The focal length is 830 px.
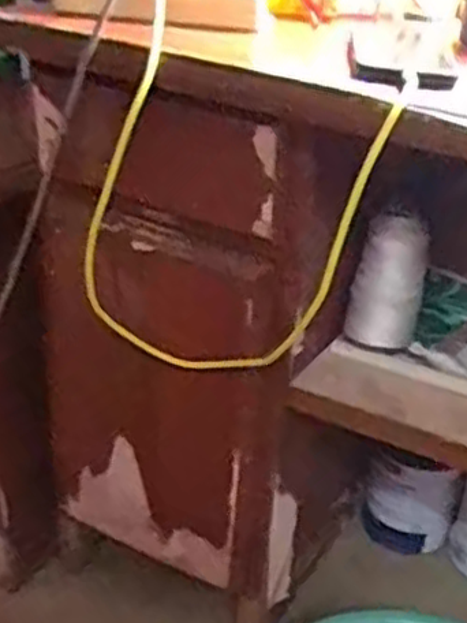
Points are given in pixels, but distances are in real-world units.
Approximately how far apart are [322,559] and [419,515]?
143mm

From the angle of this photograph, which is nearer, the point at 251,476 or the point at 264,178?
the point at 264,178

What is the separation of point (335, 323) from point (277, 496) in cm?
18.9

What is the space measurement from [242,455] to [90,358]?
18.5 cm

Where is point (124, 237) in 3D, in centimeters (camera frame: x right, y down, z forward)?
(-9.7, -6.4, 77.1)

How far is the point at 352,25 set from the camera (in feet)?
2.769

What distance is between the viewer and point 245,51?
2.494 ft

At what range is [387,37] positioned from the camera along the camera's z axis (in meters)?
0.887

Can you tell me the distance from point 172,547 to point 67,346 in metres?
0.249

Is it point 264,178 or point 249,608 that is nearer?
point 264,178

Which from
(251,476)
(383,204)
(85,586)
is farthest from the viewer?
(85,586)

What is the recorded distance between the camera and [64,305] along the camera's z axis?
84.3 centimetres

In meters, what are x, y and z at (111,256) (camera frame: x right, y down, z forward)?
(-0.110, -0.048, 0.779)

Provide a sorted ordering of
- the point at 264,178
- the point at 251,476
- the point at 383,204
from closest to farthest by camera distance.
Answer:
the point at 264,178, the point at 383,204, the point at 251,476

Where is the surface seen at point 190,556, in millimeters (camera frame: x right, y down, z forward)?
(-48, 272, 901)

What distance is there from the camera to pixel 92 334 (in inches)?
33.16

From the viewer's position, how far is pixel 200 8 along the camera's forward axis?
28.56 inches

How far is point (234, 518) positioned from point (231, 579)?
8.1 centimetres

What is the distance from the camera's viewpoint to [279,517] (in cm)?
86.9

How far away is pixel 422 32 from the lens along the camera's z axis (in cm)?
89.1

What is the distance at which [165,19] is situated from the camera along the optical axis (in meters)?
0.701

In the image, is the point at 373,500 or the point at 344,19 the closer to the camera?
the point at 344,19

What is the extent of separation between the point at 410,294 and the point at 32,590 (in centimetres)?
63.4
